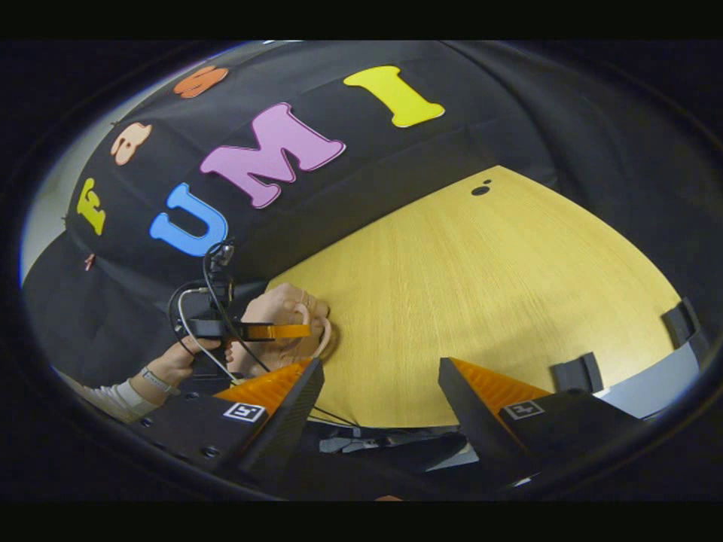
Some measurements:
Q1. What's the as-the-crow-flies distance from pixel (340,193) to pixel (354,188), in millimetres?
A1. ~47 mm.

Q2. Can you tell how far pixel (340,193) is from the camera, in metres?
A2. ~0.690 m.

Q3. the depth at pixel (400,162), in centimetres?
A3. ~61.0 cm.

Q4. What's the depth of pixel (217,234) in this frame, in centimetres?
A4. ~72.1 cm.

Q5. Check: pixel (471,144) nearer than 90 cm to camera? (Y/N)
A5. Y.

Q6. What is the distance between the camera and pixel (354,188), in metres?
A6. ~0.678 m.

